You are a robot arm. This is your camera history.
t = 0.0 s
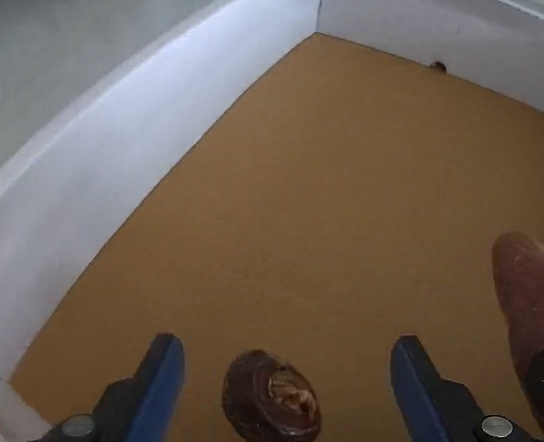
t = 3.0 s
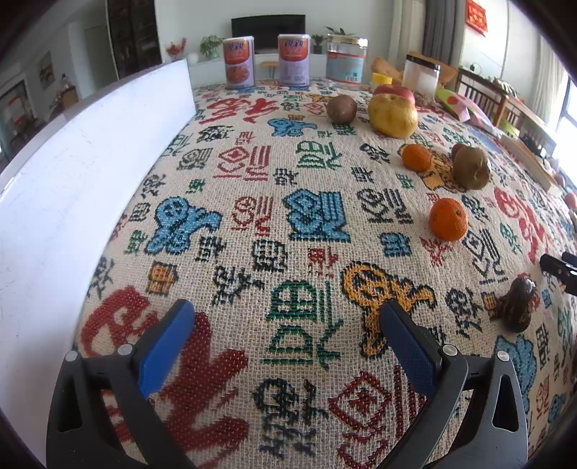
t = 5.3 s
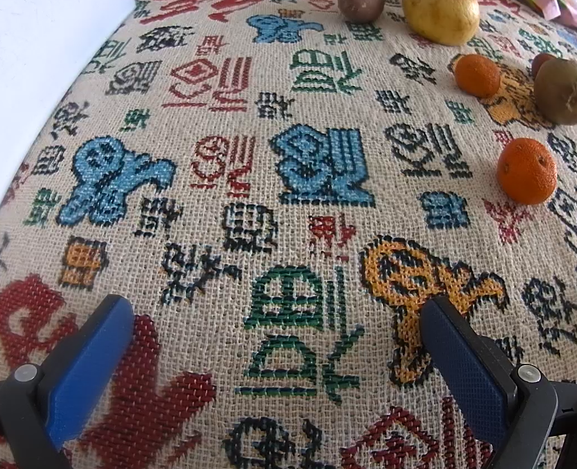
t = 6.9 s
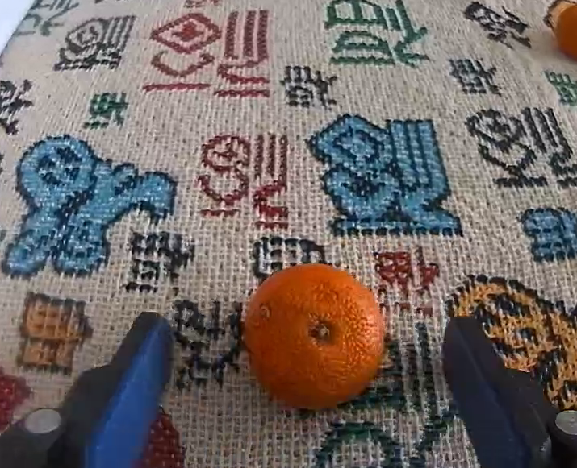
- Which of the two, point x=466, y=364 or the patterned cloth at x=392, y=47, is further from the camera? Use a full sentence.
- Of point x=466, y=364 and the patterned cloth at x=392, y=47, the more distant from the viewpoint is the patterned cloth at x=392, y=47.
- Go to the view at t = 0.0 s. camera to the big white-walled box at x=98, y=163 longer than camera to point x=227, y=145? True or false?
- false
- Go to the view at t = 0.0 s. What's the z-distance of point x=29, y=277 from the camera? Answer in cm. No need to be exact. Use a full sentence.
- Point x=29, y=277 has a depth from the camera of 20 cm.
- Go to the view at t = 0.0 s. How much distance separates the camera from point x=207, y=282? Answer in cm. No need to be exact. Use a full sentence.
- The distance from the camera to point x=207, y=282 is 24 cm.
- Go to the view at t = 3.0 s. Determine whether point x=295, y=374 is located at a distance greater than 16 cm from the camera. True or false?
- false
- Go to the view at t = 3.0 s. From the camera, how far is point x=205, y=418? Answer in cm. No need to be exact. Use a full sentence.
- The camera sees point x=205, y=418 at a depth of 7 cm.
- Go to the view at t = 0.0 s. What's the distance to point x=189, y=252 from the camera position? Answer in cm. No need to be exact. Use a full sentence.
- Looking through the camera, point x=189, y=252 is about 25 cm away.
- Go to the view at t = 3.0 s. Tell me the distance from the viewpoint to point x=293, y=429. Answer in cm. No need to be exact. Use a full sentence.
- Relative to the camera, point x=293, y=429 sits at a depth of 7 cm.
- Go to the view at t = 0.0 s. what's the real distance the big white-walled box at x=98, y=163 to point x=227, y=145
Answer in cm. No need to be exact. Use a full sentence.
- The straight-line distance between the big white-walled box at x=98, y=163 and point x=227, y=145 is 11 cm.
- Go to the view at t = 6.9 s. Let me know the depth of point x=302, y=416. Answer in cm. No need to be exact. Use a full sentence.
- The distance between the lens and point x=302, y=416 is 11 cm.
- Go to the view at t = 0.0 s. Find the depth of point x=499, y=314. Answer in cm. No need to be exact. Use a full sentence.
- The range from the camera to point x=499, y=314 is 23 cm.
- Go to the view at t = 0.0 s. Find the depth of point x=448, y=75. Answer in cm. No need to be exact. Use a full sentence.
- The image puts point x=448, y=75 at a depth of 39 cm.
